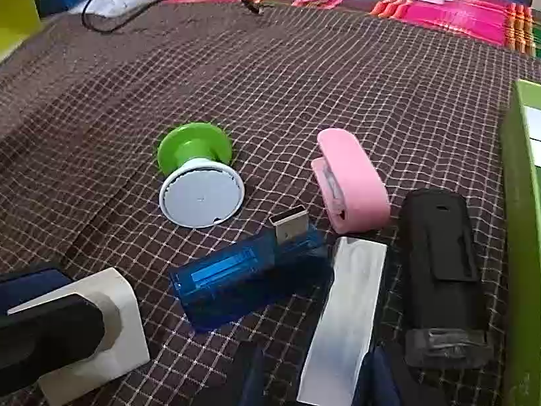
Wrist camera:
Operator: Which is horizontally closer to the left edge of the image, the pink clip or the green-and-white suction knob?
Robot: the green-and-white suction knob
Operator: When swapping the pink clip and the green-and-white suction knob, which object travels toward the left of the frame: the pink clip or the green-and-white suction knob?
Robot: the pink clip
